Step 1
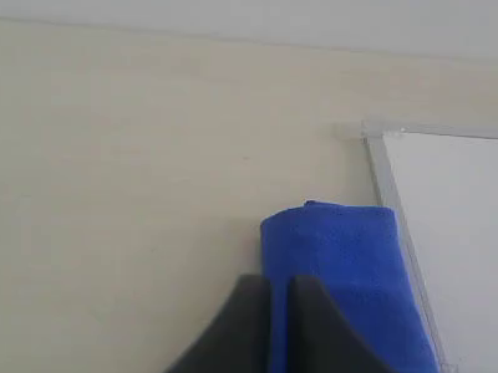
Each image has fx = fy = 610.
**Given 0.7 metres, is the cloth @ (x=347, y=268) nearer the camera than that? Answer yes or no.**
Yes.

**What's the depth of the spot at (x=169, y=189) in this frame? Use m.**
Approximately 0.481 metres.

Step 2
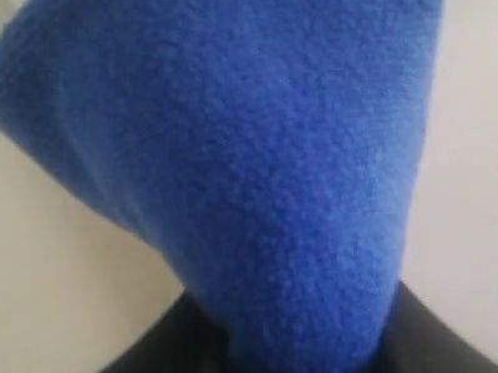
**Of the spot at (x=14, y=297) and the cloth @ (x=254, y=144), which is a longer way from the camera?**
The spot at (x=14, y=297).

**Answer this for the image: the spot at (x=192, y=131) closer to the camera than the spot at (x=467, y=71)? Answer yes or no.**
Yes.

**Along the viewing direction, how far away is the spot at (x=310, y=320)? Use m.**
Approximately 0.086 metres.

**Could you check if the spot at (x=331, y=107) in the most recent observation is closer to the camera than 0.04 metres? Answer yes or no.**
No.

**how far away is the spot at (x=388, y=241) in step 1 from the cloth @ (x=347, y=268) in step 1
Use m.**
Approximately 0.038 metres.

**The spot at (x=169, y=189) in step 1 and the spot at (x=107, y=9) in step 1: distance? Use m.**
Approximately 0.308 metres.

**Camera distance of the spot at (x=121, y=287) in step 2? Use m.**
Approximately 0.227 metres.

